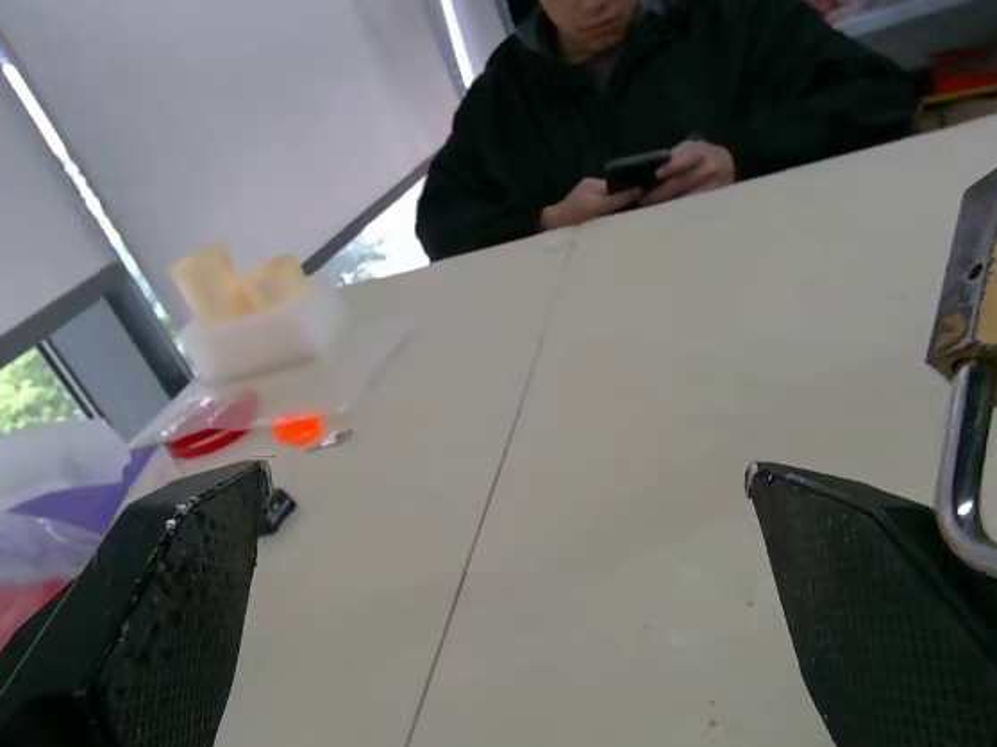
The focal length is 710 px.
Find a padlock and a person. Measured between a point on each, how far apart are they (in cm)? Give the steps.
Padlock: at (980, 268), depth ≈ 7.2 cm
Person: at (676, 90), depth ≈ 89.9 cm
Gap in the image plane ≈ 49.3 cm
Depth gap = 89.9 - 7.2 = 82.7 cm
Distance = √(gap in the image plane² + depth gap²) = √(49.3² + 82.7²) = 96.3 cm
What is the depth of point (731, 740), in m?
0.216
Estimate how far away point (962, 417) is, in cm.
6.8
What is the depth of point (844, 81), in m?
0.859
